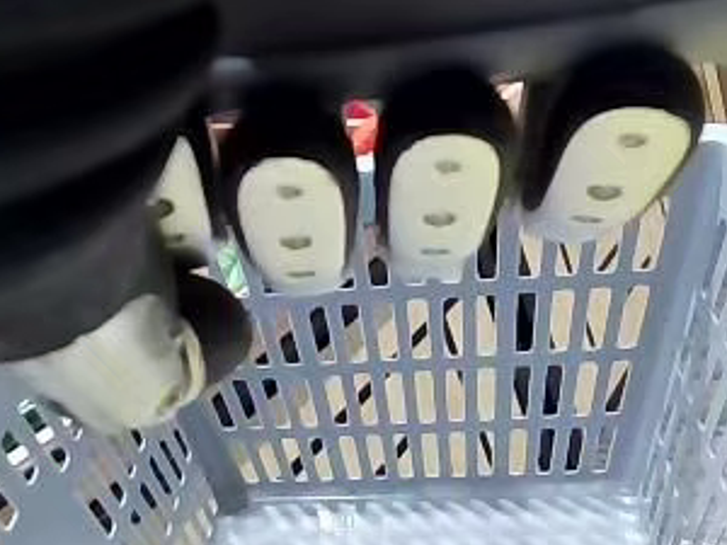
which one is more distant the point at (76, 323) or the point at (442, 301)
Reply in plain English.
Farther: the point at (442, 301)

The point at (650, 1) or the point at (432, 340), farther from camera? Reply in plain English.
Probably the point at (432, 340).

Depth to the point at (163, 490), please. Reply in plain English.
About 0.333 m.

